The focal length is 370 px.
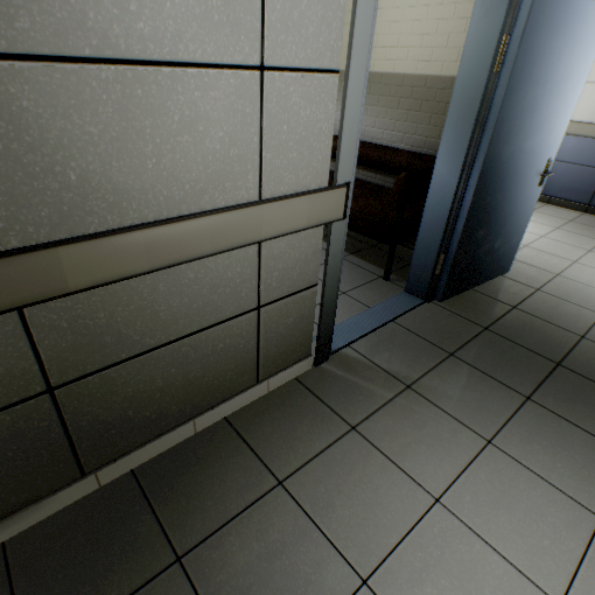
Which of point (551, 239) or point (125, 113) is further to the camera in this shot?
point (551, 239)

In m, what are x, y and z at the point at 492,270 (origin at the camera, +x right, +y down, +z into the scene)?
(1.76, -0.25, 3.42)

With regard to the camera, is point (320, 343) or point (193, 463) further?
point (320, 343)

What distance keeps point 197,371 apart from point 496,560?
57.5 inches

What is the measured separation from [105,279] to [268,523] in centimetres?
117

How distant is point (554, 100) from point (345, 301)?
204cm

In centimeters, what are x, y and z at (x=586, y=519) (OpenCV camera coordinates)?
(126, 97, 165)

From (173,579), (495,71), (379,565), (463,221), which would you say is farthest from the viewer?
(463,221)

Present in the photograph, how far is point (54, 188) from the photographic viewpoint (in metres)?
1.06

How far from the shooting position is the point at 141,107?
1.12 meters

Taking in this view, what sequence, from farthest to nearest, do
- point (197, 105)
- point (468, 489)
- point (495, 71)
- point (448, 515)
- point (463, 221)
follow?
point (463, 221), point (495, 71), point (468, 489), point (448, 515), point (197, 105)

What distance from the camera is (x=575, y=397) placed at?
230 cm

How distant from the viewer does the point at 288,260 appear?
6.02 feet

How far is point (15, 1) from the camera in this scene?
33.6 inches

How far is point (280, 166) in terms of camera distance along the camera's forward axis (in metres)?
1.56

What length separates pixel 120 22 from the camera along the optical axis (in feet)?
3.28

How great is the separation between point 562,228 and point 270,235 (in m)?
4.91

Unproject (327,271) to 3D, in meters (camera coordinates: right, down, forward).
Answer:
(0.16, -0.14, 2.02)

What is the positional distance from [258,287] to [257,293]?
0.10 ft

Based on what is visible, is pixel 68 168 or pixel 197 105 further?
pixel 197 105

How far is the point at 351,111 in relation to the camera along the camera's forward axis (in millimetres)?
1647

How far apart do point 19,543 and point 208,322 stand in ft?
3.65

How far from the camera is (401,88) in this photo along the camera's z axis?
3.62 m
